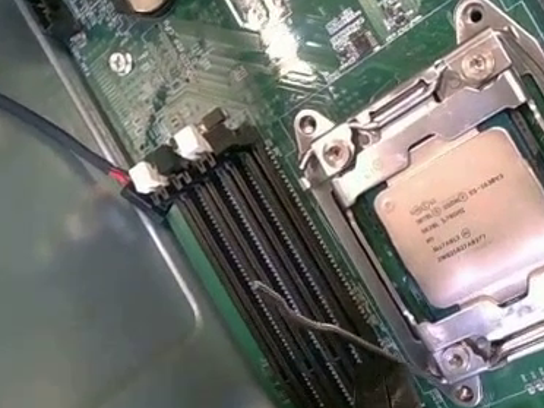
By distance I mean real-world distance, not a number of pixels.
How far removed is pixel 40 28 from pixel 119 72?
30 mm

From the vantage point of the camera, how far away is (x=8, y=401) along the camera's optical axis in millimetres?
133

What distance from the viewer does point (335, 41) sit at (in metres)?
0.17

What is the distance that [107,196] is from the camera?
193 mm

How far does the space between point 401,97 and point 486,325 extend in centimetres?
6.8

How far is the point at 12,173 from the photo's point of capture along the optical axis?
168mm

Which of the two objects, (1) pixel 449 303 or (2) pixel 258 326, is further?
(2) pixel 258 326

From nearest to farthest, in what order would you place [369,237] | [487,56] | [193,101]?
[487,56], [369,237], [193,101]

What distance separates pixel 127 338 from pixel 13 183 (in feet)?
0.17

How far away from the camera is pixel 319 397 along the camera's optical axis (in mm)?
189

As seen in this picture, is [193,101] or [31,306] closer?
[31,306]

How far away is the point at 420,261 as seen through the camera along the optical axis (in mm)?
159

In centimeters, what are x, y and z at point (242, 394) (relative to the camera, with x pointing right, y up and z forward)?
(-1.0, -6.4, 19.4)

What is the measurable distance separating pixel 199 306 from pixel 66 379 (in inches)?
2.27

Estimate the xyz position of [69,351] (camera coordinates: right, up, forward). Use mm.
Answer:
(-52, -38, 153)

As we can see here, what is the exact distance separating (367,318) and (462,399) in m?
0.04

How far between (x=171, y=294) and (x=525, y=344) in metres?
0.11

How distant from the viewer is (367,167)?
0.16 meters

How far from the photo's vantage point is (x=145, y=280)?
18.6cm

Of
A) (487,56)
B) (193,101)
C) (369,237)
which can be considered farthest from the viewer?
(193,101)

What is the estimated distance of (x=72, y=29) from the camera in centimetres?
20.5

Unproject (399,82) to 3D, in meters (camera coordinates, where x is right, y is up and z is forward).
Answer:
(0.036, 0.034, 0.161)
